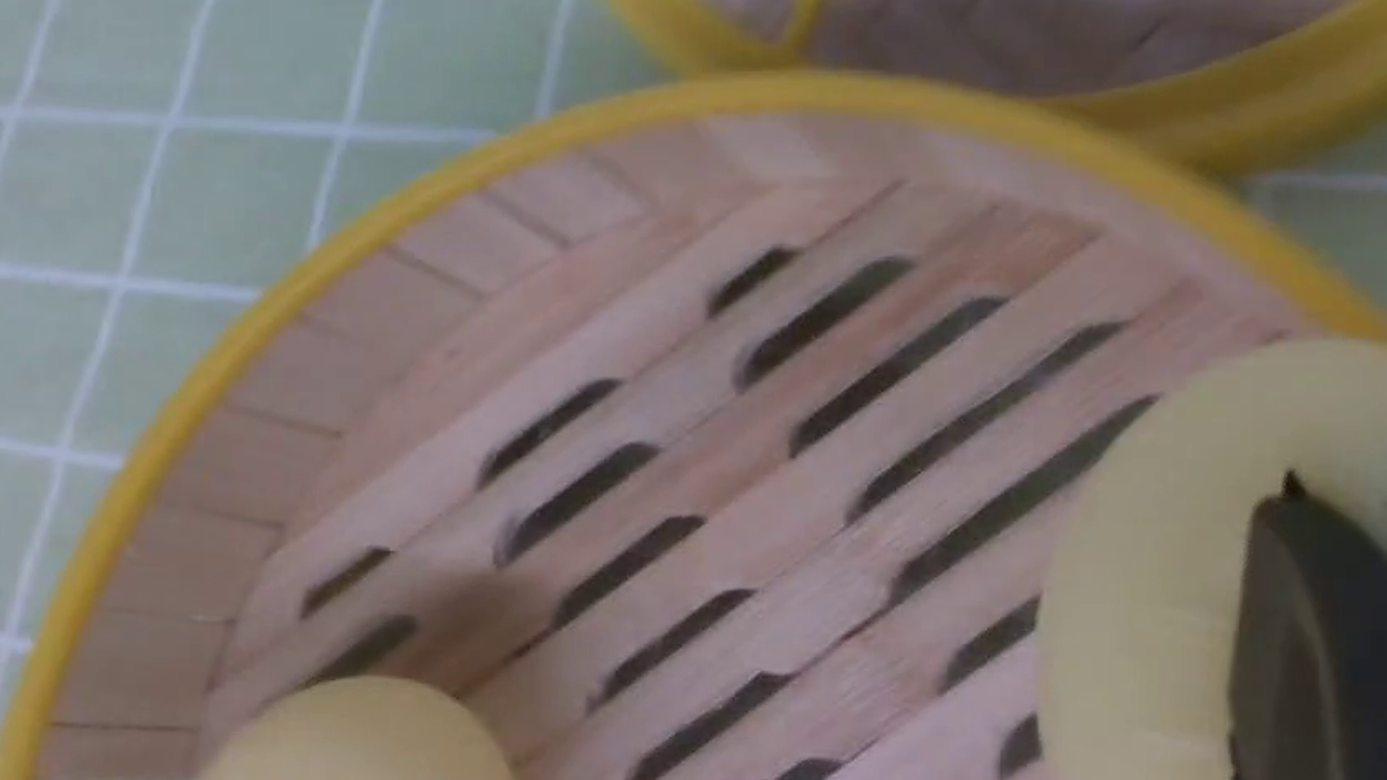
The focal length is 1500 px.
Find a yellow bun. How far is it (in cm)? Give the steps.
Pixel: (370, 747)
Edge pixels: (224, 746), (498, 746)
Size in pixels = 498 - 224 = 274 px
True size: about 4.2 cm
Depth = focal length * true size / size in pixels = 1500 * 4.2 / 274 = 23.0 cm
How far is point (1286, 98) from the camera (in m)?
0.252
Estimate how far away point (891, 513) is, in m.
0.236
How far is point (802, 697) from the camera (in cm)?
23.2
